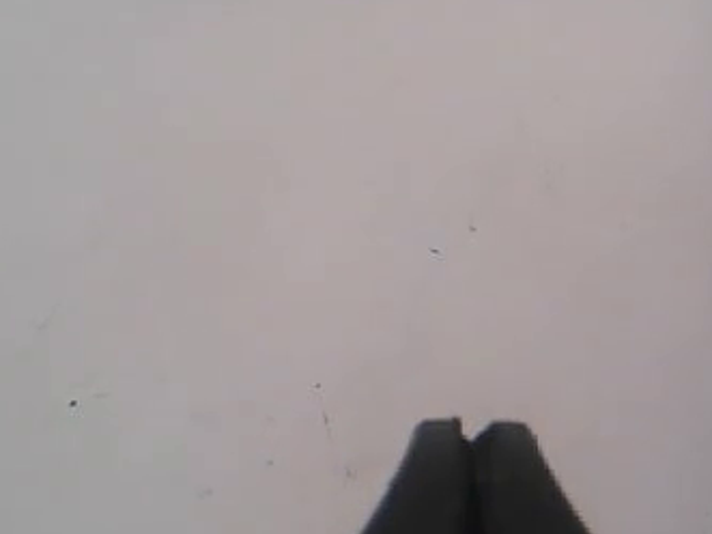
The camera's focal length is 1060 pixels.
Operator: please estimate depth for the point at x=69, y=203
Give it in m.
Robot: 0.353 meters
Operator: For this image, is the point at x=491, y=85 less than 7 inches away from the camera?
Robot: no
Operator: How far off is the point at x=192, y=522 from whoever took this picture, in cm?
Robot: 26.5 centimeters
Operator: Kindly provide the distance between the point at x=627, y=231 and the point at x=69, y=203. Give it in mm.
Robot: 179 millimeters
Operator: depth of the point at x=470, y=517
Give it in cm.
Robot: 9.4 centimeters
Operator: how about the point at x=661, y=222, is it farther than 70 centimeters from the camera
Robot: no
